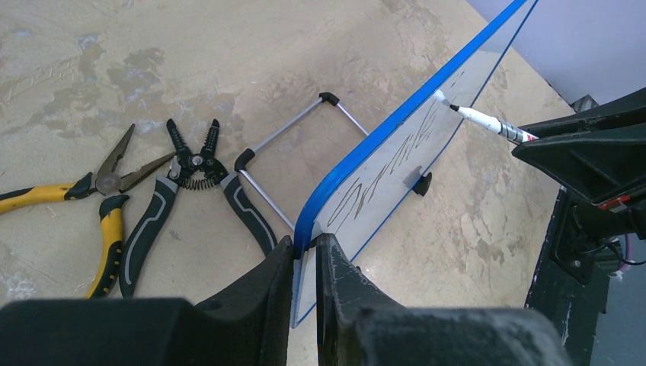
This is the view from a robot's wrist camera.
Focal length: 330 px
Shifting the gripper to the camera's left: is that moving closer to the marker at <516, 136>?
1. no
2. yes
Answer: 1
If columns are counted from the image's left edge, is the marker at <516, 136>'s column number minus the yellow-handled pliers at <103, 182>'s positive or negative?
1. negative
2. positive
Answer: 2
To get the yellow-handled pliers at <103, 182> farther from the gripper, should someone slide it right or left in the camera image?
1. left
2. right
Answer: 1
